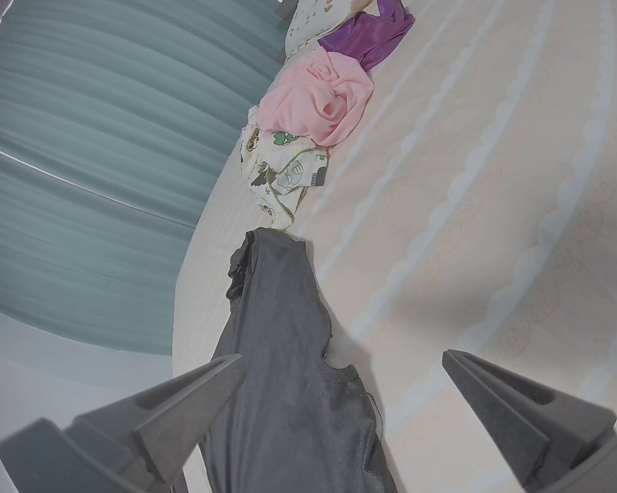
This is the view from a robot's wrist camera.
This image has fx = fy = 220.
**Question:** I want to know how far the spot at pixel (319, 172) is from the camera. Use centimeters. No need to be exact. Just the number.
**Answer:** 29

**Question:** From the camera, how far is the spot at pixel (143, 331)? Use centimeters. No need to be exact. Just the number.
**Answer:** 185

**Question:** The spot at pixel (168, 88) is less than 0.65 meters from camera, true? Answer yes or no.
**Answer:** No.

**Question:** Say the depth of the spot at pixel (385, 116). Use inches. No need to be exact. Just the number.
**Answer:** 9

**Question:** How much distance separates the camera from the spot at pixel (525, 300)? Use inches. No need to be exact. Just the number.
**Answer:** 3

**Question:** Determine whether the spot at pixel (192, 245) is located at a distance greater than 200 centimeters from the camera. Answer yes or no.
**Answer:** No.

